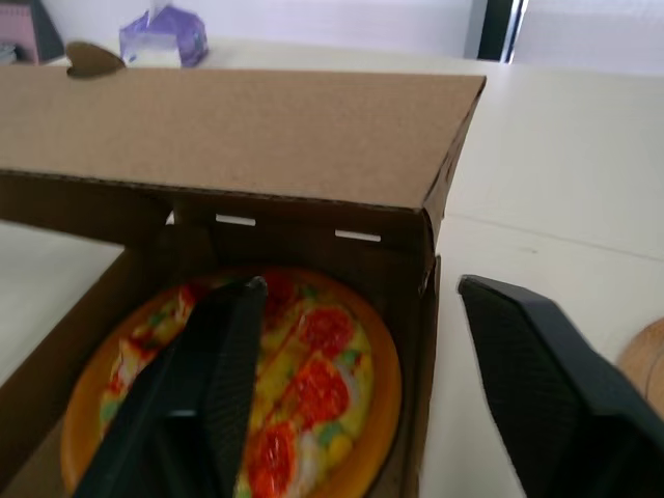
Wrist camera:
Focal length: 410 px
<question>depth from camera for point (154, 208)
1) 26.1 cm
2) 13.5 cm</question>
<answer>1) 26.1 cm</answer>
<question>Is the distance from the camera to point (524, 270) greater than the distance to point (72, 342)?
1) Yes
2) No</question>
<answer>1) Yes</answer>
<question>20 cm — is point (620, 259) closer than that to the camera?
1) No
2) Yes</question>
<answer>1) No</answer>
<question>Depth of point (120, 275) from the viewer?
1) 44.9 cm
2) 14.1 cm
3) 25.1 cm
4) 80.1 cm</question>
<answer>3) 25.1 cm</answer>
